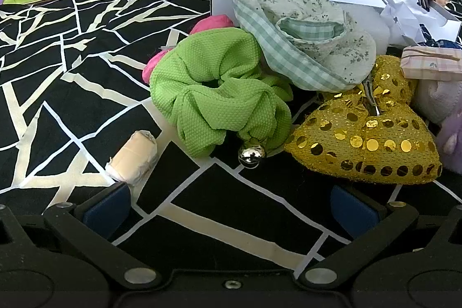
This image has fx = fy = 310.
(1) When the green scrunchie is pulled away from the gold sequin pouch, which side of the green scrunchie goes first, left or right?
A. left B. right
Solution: A
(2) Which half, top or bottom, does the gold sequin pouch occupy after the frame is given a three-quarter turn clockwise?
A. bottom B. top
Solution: B
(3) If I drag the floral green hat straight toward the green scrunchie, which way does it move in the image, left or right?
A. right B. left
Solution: B
